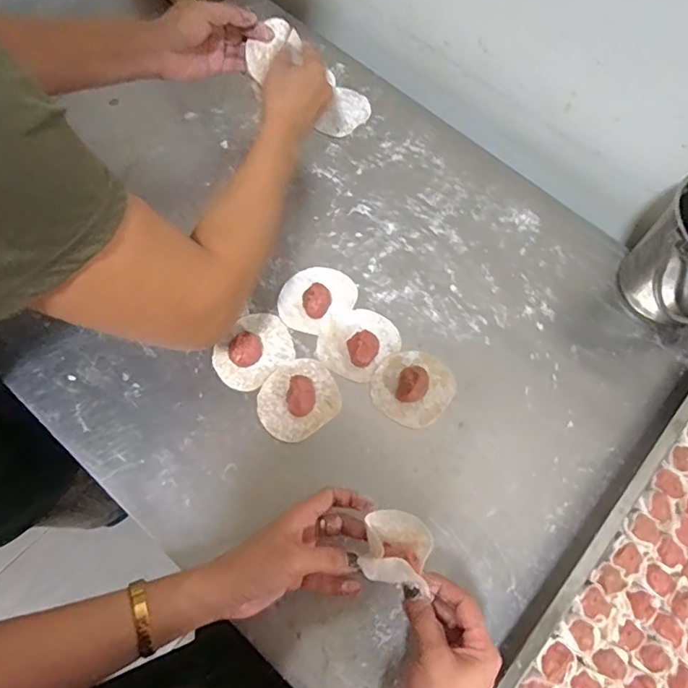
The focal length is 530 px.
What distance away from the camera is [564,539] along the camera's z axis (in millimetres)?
512

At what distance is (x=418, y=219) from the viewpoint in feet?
2.134

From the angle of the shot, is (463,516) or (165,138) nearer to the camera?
(463,516)

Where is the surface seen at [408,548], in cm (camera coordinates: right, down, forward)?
(5.3, 16.6, 42.6)

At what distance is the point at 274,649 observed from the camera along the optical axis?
1.518 ft

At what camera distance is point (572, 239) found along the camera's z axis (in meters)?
0.657

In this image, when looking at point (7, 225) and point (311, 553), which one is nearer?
point (7, 225)

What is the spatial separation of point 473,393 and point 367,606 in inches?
9.29

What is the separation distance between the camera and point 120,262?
0.333 meters

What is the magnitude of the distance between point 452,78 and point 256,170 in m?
0.452

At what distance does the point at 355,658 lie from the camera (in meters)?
0.462

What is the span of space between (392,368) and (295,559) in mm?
237

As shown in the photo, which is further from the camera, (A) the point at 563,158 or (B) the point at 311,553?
(A) the point at 563,158

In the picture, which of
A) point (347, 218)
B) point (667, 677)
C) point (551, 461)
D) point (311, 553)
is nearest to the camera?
point (311, 553)

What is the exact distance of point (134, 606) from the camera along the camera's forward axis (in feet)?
1.194

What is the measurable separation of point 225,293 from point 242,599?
231mm

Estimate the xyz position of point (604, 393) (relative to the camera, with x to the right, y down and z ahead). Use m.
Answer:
(0.288, 0.055, 0.578)

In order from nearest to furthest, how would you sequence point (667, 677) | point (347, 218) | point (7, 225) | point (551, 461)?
point (7, 225) → point (667, 677) → point (551, 461) → point (347, 218)

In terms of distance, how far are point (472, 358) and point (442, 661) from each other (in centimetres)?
30.6

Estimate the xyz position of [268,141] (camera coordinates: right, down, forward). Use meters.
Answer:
(-0.072, -0.195, 0.507)

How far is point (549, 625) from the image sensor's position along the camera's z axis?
0.436 meters

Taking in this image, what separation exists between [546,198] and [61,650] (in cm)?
67.4

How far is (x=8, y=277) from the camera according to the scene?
0.970 ft
